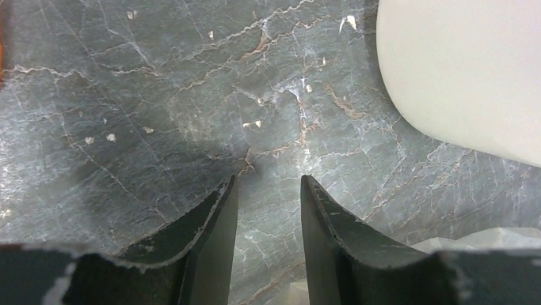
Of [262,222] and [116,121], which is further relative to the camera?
[262,222]

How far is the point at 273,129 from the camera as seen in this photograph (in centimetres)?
15.9

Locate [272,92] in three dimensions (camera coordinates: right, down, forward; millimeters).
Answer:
(1, -27, 155)

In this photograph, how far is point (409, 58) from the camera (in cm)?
15.5

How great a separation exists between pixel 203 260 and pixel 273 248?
0.101 m

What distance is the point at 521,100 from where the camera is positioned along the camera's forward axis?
4.81 inches

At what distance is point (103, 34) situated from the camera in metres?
0.118

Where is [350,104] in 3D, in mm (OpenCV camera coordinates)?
(42, -25, 179)

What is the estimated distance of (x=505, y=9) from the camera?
0.115m

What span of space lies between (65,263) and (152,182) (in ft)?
0.349

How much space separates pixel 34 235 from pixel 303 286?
0.127m

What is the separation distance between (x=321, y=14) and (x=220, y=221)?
0.112m

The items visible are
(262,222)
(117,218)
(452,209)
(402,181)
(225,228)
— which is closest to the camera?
(225,228)

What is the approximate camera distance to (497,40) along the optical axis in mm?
120

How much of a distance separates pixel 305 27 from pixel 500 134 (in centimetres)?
9.5

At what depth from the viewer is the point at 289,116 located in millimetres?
162

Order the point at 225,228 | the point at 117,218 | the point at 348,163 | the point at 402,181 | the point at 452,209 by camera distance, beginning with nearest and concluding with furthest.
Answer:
1. the point at 225,228
2. the point at 117,218
3. the point at 348,163
4. the point at 402,181
5. the point at 452,209

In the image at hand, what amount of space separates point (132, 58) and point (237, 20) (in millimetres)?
45

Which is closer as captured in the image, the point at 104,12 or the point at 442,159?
the point at 104,12

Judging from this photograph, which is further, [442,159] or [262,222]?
[442,159]

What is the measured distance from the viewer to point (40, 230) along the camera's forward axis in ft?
0.392

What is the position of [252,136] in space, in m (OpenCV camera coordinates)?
(-0.008, -0.007, 0.154)

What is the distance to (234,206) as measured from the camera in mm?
127
